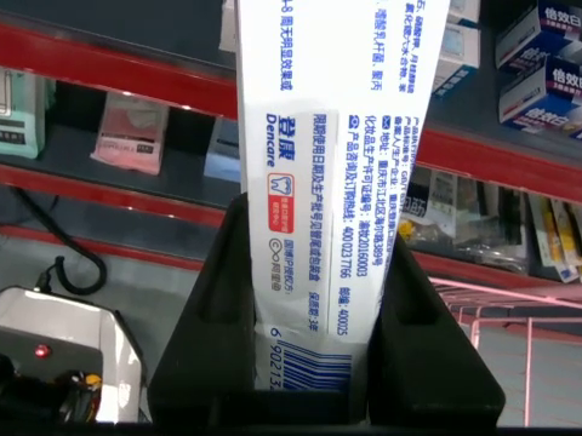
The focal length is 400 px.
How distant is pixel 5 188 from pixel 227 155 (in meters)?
0.689

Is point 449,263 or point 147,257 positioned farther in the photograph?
point 147,257

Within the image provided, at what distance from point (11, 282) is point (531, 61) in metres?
1.246

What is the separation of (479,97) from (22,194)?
1.058 metres

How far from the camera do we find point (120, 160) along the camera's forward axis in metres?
0.688

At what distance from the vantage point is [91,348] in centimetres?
92.9

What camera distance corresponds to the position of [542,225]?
832 millimetres

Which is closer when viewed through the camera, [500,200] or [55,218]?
[500,200]

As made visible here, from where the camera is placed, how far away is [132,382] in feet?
3.102

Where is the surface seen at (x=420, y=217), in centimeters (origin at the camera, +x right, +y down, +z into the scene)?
(22.4, -0.1, 71.8)

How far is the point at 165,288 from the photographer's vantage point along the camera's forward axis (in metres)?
1.135

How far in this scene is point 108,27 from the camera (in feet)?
1.066

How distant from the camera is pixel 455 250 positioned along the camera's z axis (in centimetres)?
78.1

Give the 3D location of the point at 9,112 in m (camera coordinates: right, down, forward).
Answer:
(-0.470, -0.177, 0.636)

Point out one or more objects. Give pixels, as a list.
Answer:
- box (331, 181)

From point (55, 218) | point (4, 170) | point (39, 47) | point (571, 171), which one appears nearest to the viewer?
point (39, 47)

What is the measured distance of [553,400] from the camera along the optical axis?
1311 mm

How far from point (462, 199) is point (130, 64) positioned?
0.664 meters
